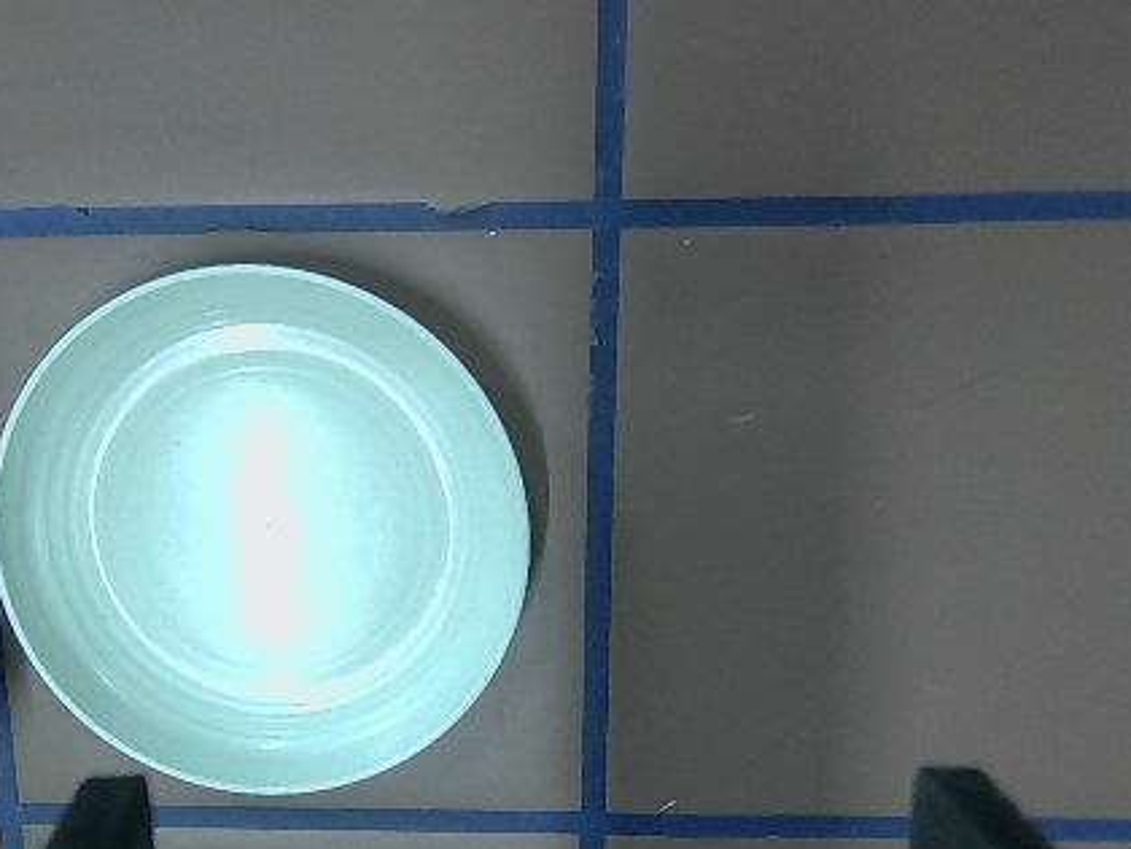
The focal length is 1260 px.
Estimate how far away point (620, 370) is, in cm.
45.7
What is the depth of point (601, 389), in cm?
45.9
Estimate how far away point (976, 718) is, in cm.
48.1
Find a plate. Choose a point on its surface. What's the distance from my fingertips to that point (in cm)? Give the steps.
Where the fingertips would meet: pixel (529, 798), depth ≈ 15.9 cm
Plate: pixel (259, 516), depth ≈ 47.1 cm
Forward = object depth − fingertip depth = 47.1 − 15.9 = 31.2 cm
Right of the fingertips ≈ -7.8 cm
Down from the fingertips ≈ -3.0 cm
Total distance = √(forward² + right² + down²) = √(31.2² + (-7.8)² + (-3.0)²) = 32.3 cm
